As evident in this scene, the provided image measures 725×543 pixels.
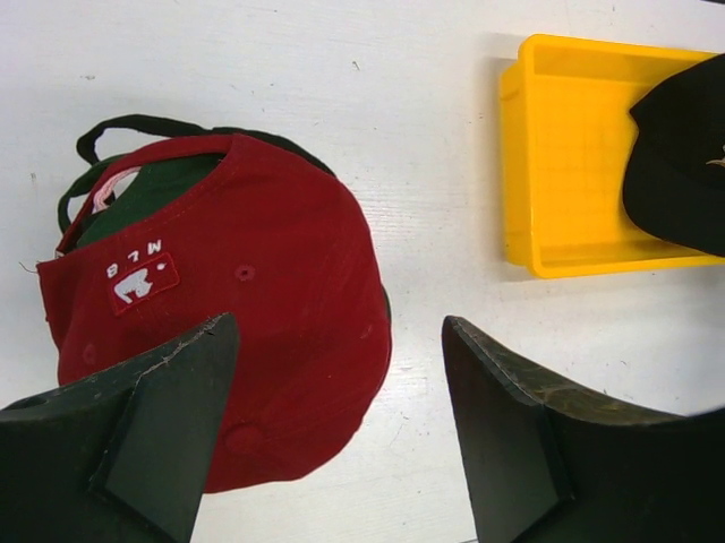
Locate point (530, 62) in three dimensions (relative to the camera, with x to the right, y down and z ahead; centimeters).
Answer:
(17.8, -21.5, 44.4)

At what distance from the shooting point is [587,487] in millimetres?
58

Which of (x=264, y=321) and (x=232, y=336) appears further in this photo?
(x=264, y=321)

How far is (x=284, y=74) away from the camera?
0.43 meters

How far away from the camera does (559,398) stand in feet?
0.26

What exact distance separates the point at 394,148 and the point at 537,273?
19.7 centimetres

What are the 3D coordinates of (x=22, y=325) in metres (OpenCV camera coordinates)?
(-0.286, 0.043, 0.379)

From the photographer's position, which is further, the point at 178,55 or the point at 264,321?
the point at 178,55

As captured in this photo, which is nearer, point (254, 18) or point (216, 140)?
point (216, 140)

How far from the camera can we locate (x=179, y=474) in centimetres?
10.3

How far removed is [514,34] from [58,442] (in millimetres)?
583

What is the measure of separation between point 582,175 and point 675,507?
1.870 ft

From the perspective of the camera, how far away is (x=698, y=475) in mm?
42

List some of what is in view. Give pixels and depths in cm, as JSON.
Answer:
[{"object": "darker hat", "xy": [170, 187], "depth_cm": 21.4}]

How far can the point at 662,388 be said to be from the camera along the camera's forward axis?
59.0cm

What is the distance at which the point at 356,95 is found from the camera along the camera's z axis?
456mm

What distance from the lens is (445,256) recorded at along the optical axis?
0.49 m

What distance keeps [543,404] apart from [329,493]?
444 mm
